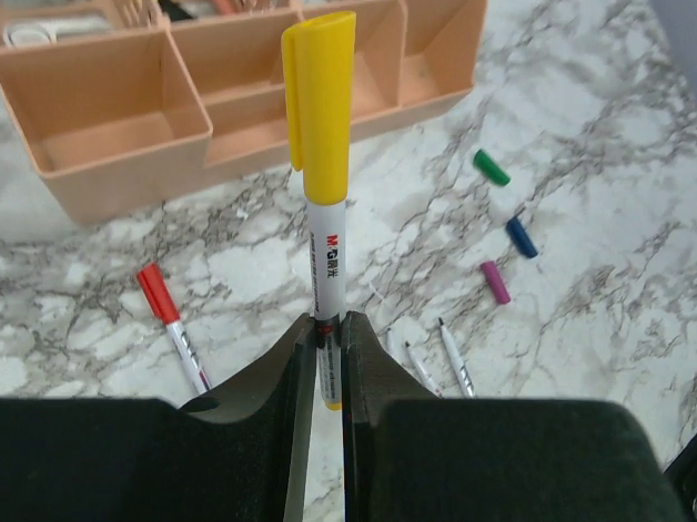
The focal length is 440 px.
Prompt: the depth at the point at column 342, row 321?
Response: Approx. 13.5 centimetres

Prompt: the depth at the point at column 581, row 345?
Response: Approx. 42.4 centimetres

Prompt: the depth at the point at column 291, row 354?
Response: Approx. 10.3 centimetres

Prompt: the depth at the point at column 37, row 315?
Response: Approx. 25.9 centimetres

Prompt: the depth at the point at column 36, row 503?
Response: Approx. 2.9 centimetres

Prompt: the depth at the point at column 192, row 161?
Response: Approx. 25.3 centimetres

